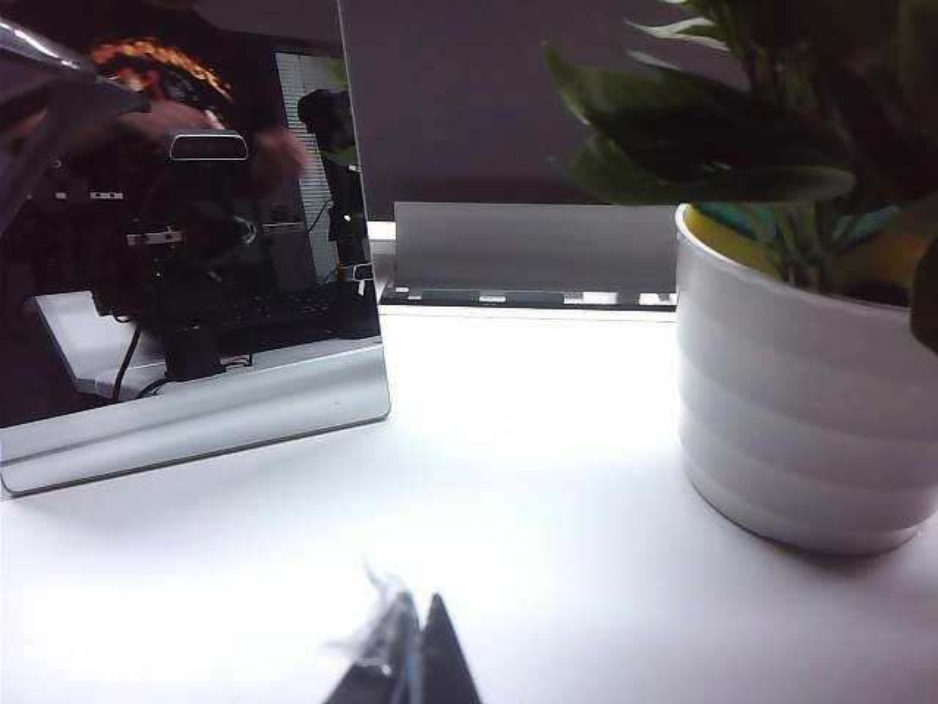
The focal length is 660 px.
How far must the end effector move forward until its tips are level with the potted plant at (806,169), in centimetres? The potted plant at (806,169): 12.2 cm.
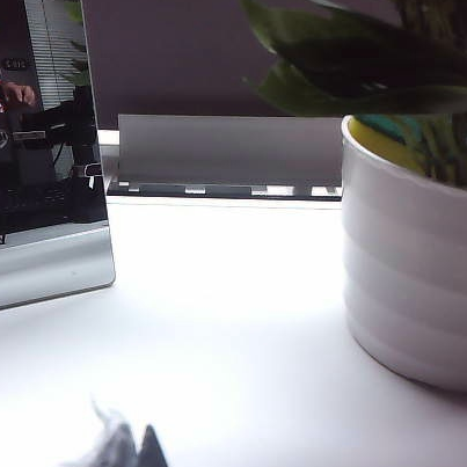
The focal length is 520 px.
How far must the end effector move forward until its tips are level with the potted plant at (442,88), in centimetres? The potted plant at (442,88): 12.3 cm.
